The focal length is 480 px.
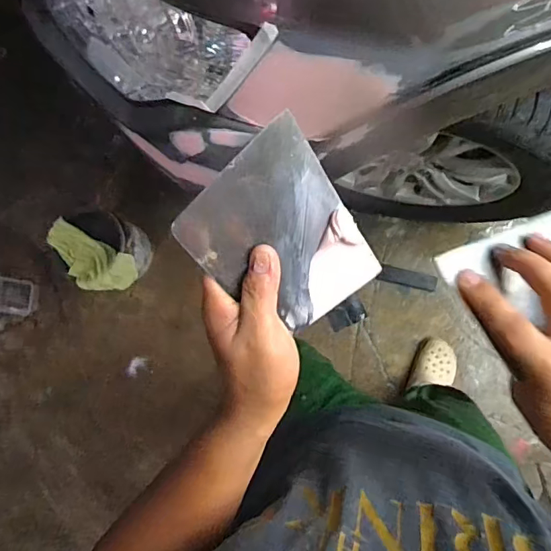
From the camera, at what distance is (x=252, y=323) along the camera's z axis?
0.992 feet

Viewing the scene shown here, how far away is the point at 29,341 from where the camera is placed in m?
1.751

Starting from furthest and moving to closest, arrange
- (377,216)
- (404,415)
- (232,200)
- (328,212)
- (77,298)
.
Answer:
(77,298), (377,216), (404,415), (328,212), (232,200)

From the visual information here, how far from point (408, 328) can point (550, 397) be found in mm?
1189

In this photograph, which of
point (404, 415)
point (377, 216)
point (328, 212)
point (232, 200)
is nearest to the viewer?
point (232, 200)

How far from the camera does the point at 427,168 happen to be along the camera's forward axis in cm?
117.5

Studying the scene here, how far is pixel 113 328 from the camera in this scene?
1612mm

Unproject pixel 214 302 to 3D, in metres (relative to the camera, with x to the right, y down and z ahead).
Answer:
(-0.039, 0.017, 0.308)

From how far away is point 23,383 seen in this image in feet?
5.765

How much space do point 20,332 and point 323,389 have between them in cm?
141.6

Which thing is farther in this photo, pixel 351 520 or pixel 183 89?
pixel 183 89

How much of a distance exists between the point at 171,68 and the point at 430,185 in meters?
0.785

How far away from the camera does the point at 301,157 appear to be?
11.63 inches

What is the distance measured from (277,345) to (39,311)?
165.7 cm

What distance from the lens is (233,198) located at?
0.947 ft

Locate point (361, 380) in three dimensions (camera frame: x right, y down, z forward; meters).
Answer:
(0.265, 0.325, 1.483)

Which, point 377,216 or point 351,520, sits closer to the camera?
point 351,520

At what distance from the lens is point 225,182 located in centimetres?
28.2

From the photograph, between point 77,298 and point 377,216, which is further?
point 77,298

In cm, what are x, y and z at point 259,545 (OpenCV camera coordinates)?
(-1.1, 17.4, 30.9)

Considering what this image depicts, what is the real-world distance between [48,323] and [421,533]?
5.449 ft

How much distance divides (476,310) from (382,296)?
118.9 cm

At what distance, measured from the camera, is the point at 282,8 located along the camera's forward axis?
0.656 metres
